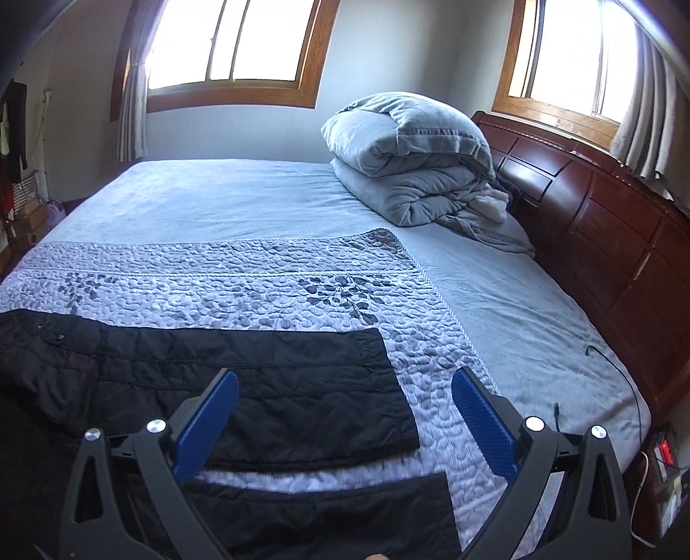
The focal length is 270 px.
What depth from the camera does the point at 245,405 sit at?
0.976 feet

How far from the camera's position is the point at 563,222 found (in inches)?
31.09

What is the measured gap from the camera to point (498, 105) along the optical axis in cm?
117.2

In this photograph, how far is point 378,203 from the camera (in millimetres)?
887

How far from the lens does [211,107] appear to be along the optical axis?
54.55 inches

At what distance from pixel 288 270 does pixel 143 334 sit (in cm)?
33.7

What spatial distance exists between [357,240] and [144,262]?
0.572 metres

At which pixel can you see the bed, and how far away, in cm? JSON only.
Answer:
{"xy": [216, 194], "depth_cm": 87.3}

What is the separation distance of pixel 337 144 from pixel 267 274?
79.6 cm

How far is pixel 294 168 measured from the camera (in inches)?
47.69

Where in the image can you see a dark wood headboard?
(604, 233)

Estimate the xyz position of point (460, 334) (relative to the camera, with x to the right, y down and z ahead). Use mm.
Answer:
(227, 80, 486)

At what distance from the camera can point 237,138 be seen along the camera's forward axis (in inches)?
62.69

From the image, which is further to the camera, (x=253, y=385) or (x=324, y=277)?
(x=324, y=277)

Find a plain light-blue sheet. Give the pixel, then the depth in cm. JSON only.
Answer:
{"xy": [518, 310], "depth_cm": 59.4}

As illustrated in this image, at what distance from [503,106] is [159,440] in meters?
1.948

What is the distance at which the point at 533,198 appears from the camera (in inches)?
37.02

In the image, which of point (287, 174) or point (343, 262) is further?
point (287, 174)

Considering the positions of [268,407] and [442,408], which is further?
[442,408]

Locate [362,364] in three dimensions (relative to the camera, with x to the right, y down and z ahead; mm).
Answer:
(25, 103, 381)
